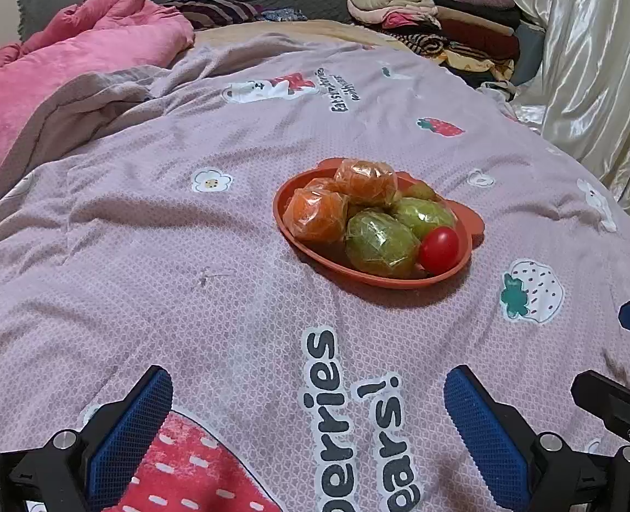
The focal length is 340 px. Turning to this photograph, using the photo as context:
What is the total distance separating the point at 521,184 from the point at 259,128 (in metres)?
0.301

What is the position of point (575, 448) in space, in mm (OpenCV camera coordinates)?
(163, 114, 136)

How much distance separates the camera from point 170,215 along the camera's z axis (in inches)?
9.50

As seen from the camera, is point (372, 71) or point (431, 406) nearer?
point (431, 406)

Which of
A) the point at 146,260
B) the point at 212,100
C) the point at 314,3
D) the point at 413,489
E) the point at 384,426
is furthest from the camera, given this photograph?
the point at 314,3

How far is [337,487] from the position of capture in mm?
135

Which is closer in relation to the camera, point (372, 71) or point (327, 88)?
point (327, 88)

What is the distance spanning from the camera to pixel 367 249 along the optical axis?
0.215 metres

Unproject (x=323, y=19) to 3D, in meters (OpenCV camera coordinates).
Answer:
(0.058, -1.393, 1.634)

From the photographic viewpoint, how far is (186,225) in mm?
243

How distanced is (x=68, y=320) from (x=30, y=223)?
144 millimetres

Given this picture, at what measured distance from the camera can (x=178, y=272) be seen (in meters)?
0.210

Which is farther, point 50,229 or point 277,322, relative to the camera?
point 50,229

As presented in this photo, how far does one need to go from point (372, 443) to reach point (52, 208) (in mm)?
312

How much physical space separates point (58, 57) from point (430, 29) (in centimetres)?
159.5

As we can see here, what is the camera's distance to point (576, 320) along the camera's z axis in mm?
207

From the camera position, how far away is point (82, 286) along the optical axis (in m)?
0.190

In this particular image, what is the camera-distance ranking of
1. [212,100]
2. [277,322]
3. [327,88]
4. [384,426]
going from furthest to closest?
1. [327,88]
2. [212,100]
3. [277,322]
4. [384,426]

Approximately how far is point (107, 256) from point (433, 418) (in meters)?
0.246

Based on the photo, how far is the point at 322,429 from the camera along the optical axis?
156 mm

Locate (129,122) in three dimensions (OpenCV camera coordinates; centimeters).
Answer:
(-24.2, -18.0, 37.2)

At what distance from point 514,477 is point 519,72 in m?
1.991

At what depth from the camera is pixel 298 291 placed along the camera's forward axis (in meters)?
0.209
